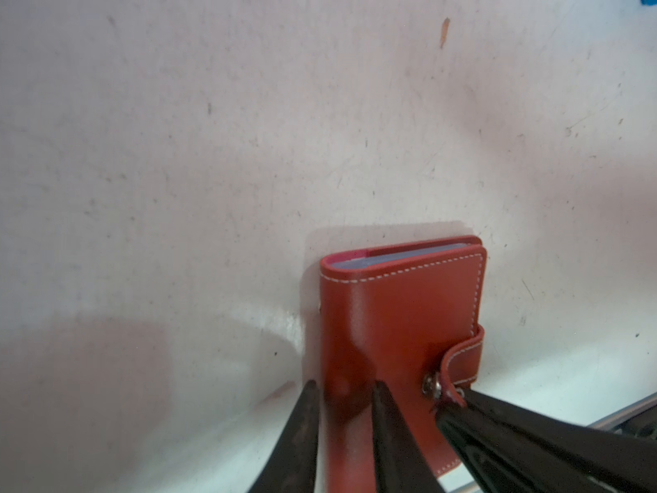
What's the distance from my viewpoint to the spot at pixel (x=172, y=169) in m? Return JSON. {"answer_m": 0.076}
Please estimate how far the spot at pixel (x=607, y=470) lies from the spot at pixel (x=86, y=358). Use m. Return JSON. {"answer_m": 0.143}
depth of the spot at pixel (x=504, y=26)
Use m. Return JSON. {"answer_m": 0.107}
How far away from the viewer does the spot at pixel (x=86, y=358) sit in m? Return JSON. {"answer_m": 0.079}
